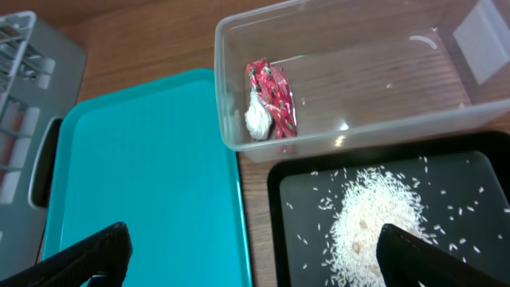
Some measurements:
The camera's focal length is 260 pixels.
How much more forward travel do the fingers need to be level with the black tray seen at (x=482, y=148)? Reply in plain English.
Along the gripper's pointing direction, the black tray seen at (x=482, y=148) lies ahead of the fingertips by 19.6cm.
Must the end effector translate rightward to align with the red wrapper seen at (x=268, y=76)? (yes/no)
Yes
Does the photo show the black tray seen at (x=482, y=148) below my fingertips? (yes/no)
No.
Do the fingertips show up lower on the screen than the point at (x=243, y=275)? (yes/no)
No.
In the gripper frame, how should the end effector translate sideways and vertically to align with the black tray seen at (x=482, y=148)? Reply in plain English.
Aligning the claw with the black tray seen at (x=482, y=148) in the tool frame takes 26.4cm to the right and 5.8cm down.
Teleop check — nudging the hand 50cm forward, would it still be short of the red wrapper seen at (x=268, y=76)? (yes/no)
No
